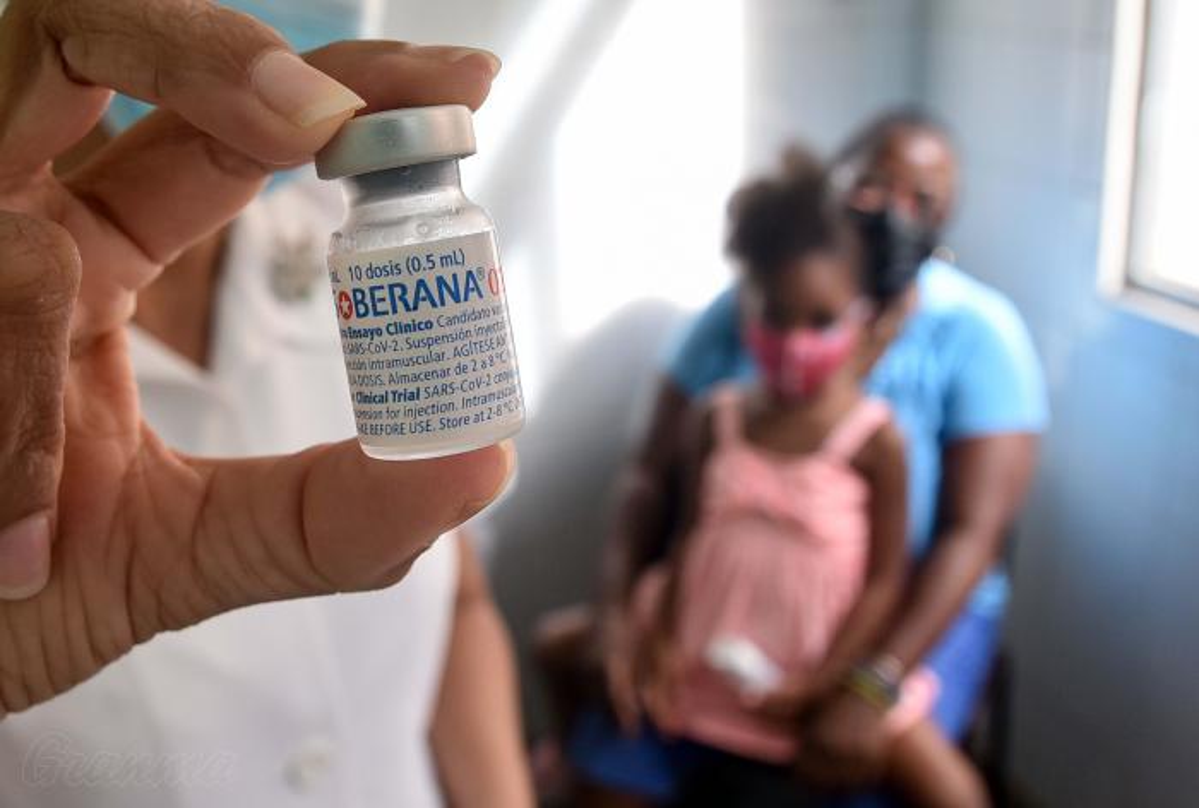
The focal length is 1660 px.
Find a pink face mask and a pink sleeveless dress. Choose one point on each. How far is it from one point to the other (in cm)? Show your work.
Pink face mask: at (804, 353), depth ≈ 174.6 cm
Pink sleeveless dress: at (773, 574), depth ≈ 178.6 cm
Offset across the image ≈ 23.8 cm
Depth offset = 178.6 - 174.6 = 4.0 cm
Distance = sqrt(offset across the image^2 + depth offset^2) = sqrt(23.8^2 + 4.0^2) = 24.1 cm
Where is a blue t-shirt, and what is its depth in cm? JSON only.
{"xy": [917, 379], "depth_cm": 183.0}
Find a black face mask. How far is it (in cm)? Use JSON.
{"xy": [891, 249], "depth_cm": 178.6}
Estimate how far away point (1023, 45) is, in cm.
180.3
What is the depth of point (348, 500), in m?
0.996
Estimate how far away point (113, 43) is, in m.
0.961
